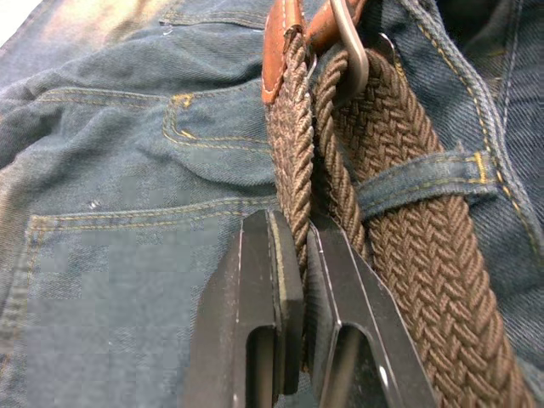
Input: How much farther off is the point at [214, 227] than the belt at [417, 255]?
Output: It's 7.6 cm deeper.
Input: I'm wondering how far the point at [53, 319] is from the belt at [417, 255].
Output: ~18.6 cm
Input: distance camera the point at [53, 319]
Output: 17.9 cm from the camera.
